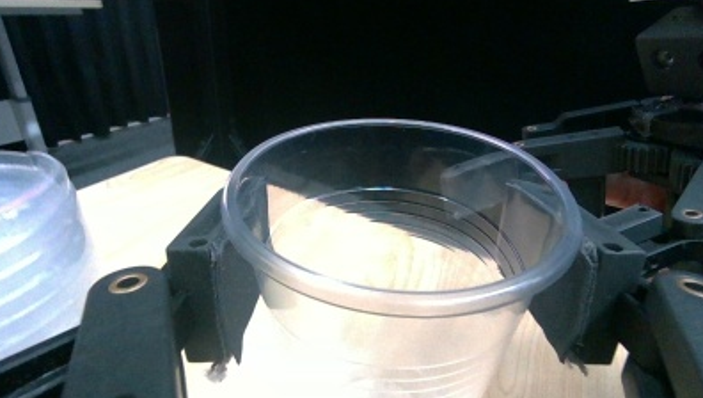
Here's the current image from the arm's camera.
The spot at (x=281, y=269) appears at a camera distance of 0.064 metres.
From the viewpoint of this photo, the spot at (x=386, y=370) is 0.070 metres away.
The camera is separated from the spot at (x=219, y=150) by 1.417 metres.
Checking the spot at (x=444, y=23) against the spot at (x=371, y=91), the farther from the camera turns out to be the spot at (x=371, y=91).
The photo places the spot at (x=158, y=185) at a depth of 0.462 metres.
